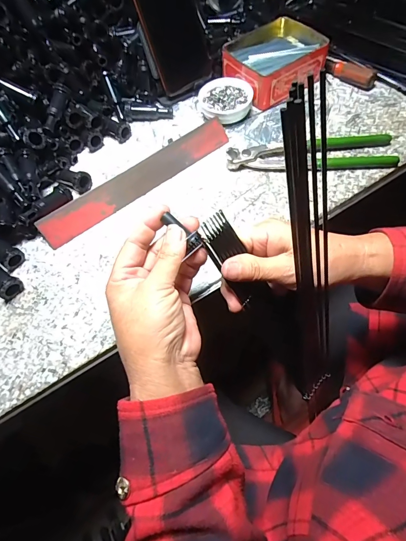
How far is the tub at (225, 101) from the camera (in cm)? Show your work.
Edges: (197, 98), (253, 98)
True size across the line of sight: about 7.6 cm
Apparent size = 253 - 197 = 56 px
Focal length: about 330 px
Distance from the camera = focal length * true size / apparent size = 330 * 7.6 / 56 = 44.8 cm
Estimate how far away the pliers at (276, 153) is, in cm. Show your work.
Edges: (226, 165), (397, 156)
True size across the line of sight: about 20.7 cm
Apparent size = sqrt((397 - 226)^2 + (165 - 156)^2) = 171 px
Distance from the camera = focal length * true size / apparent size = 330 * 20.7 / 171 = 39.9 cm
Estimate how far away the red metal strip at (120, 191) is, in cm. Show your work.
Edges: (43, 237), (223, 129)
True size across the line of sight: about 25.7 cm
Apparent size = sqrt((223 - 43)^2 + (237 - 129)^2) = 210 px
Distance from the camera = focal length * true size / apparent size = 330 * 25.7 / 210 = 40.4 cm
